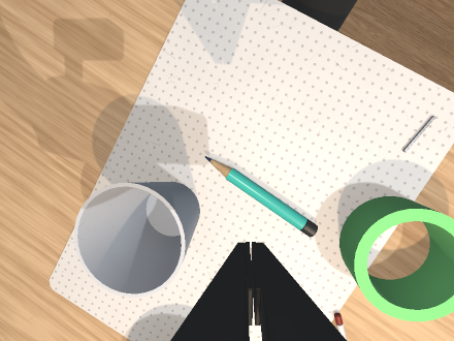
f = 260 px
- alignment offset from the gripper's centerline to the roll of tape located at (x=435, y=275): 6.9 inches right, 3.3 inches down
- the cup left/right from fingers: 4.3 inches left
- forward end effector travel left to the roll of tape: 3.9 inches
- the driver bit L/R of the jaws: Right
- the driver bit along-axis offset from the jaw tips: 5.4 inches
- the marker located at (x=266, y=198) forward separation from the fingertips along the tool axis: 5.3 inches
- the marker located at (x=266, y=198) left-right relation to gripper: Right
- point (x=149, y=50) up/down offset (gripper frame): 4.9 inches up
